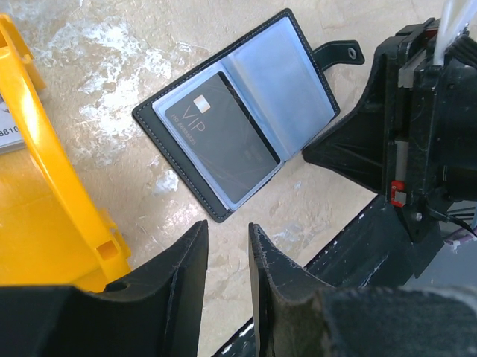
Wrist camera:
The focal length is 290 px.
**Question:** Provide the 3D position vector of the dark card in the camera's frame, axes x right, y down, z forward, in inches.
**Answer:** (-0.9, -1.7, 8.2)

